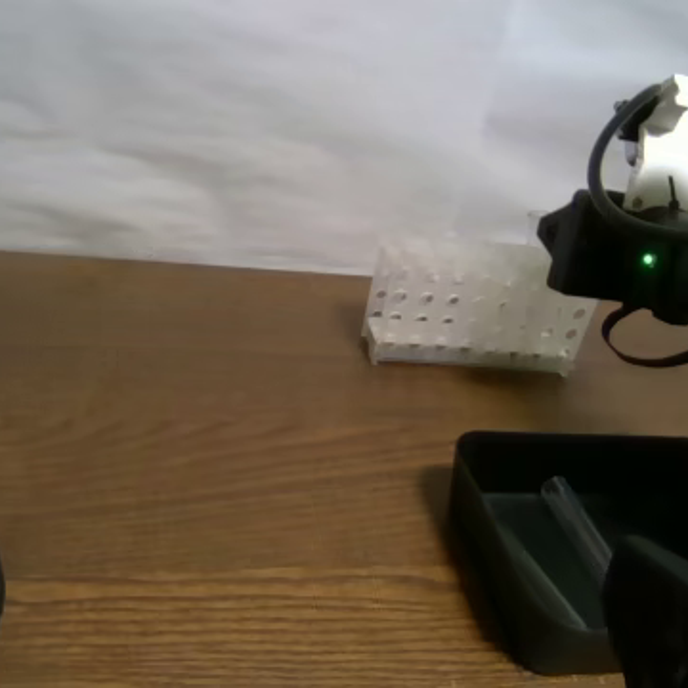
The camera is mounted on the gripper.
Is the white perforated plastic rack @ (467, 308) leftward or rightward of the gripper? right
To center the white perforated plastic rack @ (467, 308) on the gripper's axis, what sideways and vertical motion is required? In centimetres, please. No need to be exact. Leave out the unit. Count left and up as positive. [-11, -12]
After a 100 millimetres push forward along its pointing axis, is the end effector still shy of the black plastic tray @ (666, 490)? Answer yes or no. yes
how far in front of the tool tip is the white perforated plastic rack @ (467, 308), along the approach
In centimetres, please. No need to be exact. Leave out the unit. 39
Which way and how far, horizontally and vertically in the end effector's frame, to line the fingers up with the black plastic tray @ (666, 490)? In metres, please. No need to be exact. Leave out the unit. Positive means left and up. [-0.22, -0.19]
